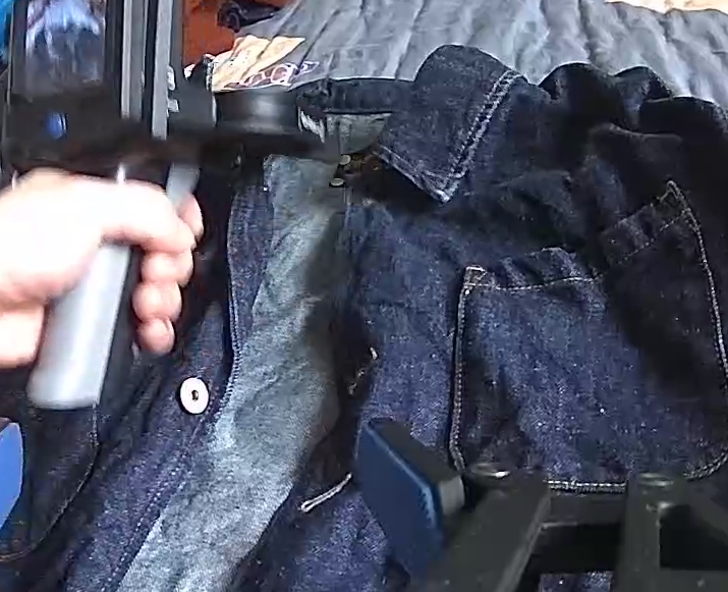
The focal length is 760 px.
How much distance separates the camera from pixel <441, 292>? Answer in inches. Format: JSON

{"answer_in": 13.9}

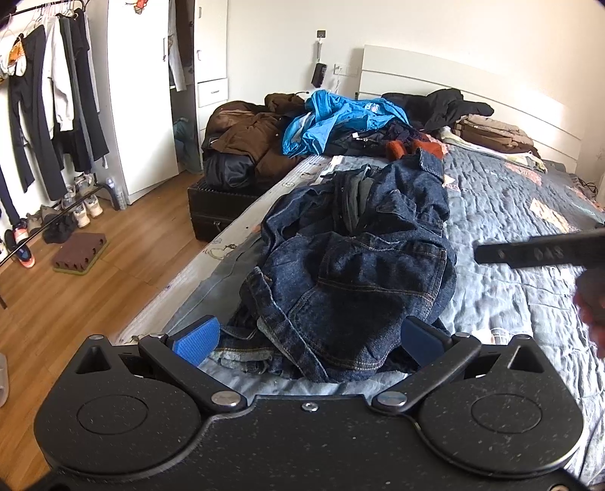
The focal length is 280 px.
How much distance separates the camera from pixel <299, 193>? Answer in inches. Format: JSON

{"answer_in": 20.3}

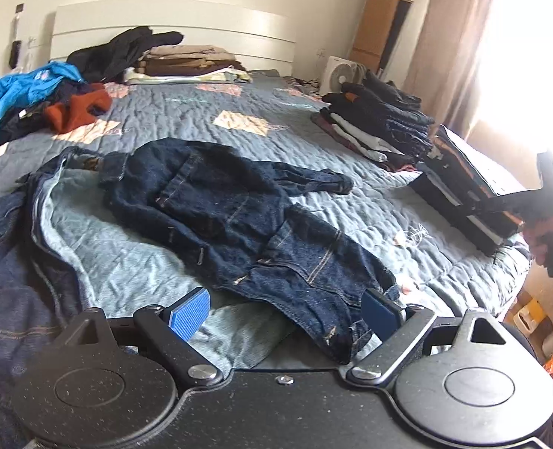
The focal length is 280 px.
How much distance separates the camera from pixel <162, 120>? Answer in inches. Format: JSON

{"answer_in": 31.3}

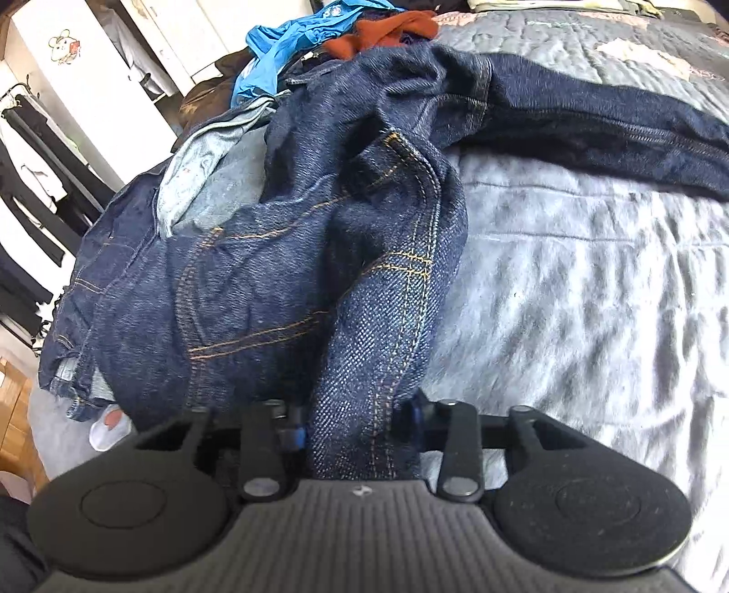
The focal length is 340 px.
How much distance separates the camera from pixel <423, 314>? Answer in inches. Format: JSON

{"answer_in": 4.8}

